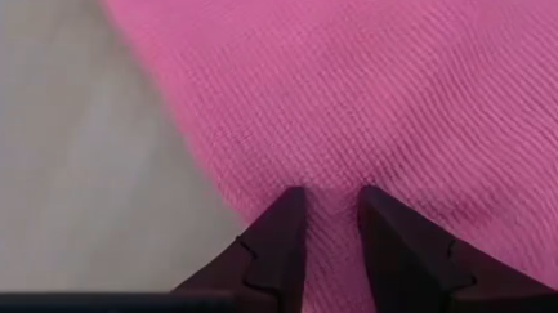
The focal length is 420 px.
What's the camera's distance to point 334,256 in centimeters? Leave out the unit.
Answer:
10.3
How far is point 295,19 from where the picture was taken in centimeters? Leave out the unit.
Answer:
11.5
So how far away from us is point 547,10 in this picture in centimeters? Leave out the unit.
Answer:
10.5
Would you say point 99,116 is behind point 429,273, depth-wise, from the camera's view? Reply YES or NO.
Answer:
YES
